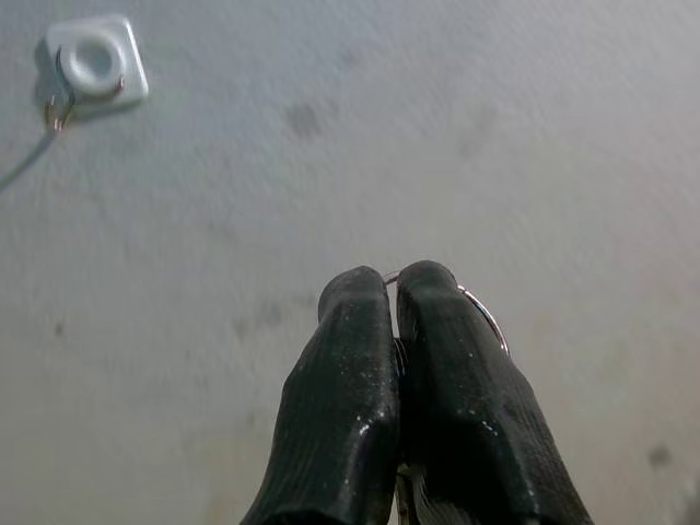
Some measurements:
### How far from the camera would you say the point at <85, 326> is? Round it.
I'd say 25cm.

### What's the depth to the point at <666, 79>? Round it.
Looks like 28cm.

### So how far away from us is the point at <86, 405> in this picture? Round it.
Estimated at 26cm.

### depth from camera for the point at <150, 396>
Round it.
The point at <150, 396> sits about 26cm away.

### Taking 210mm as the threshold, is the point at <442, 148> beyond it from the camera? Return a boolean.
True

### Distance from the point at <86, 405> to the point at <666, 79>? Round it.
I'd say 41cm.

